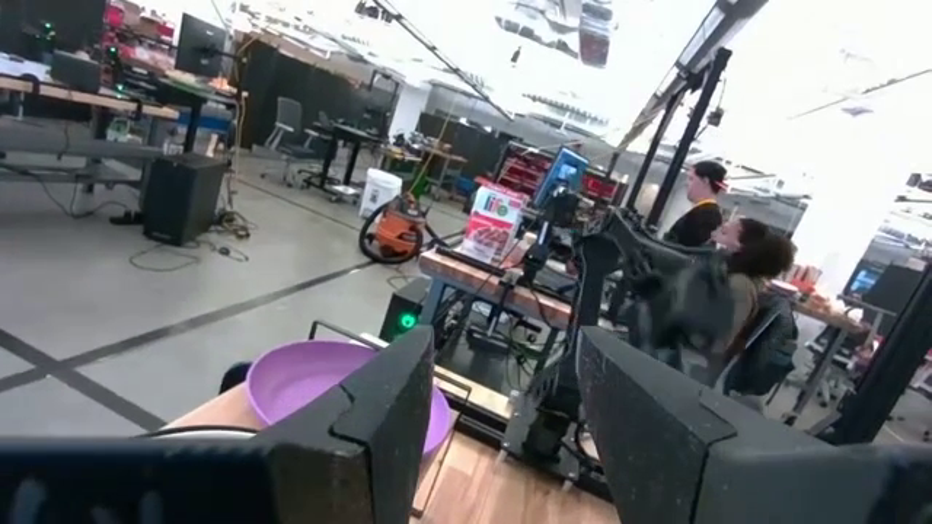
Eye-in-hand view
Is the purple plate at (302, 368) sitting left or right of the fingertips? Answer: left
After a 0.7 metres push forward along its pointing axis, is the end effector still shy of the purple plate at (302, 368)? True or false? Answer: False.
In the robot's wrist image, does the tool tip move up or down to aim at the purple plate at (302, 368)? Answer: down
